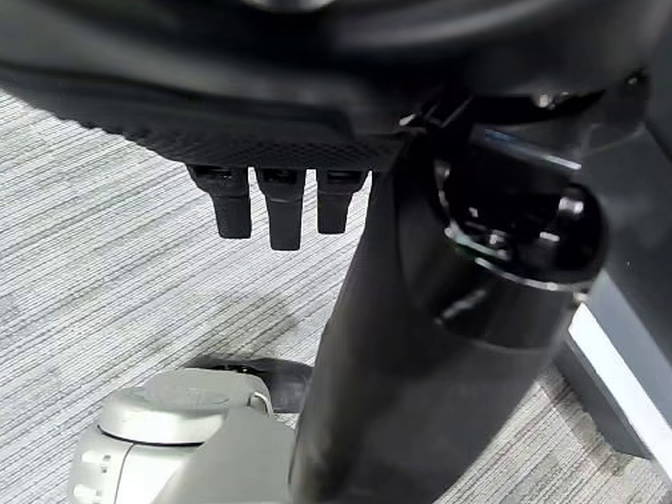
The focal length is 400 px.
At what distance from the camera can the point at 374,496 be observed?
0.312 feet

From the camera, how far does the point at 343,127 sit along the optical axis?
0.069 metres

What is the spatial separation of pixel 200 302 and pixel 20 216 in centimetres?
26.8

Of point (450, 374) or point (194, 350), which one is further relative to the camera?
point (194, 350)

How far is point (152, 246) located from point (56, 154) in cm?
19.0

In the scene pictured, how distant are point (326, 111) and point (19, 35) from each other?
0.041 meters

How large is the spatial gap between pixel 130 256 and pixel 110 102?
578mm

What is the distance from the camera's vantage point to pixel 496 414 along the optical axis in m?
0.079

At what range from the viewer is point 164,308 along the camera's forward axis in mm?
575

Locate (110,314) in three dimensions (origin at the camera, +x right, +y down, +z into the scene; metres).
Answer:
(-0.311, 0.085, 0.558)

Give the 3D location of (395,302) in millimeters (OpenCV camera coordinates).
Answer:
(11, 9, 74)

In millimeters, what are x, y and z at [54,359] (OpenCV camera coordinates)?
(-370, 140, 533)

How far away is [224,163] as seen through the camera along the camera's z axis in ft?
0.302

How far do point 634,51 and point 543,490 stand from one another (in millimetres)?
784

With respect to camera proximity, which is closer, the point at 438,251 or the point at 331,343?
the point at 438,251

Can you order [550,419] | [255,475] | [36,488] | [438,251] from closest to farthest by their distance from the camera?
[438,251] → [255,475] → [36,488] → [550,419]

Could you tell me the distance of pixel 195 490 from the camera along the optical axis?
0.649ft

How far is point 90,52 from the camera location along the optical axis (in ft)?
0.171

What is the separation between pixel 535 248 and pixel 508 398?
2.9cm

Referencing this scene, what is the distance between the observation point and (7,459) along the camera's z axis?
502 mm

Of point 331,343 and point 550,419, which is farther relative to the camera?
point 550,419

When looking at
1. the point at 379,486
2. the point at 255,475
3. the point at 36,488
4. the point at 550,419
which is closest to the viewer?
the point at 379,486

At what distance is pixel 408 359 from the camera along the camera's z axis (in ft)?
0.247
